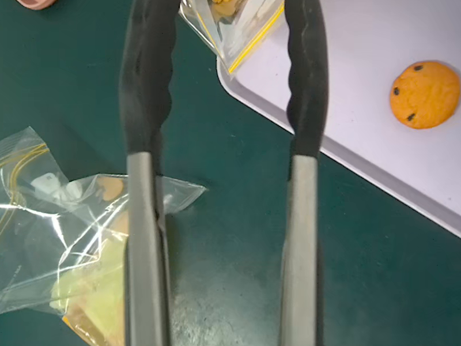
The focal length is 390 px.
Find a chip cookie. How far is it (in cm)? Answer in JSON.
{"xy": [425, 94], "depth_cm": 25.5}
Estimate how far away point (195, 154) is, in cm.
32.8
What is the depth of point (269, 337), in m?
0.28
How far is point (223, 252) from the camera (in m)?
0.30
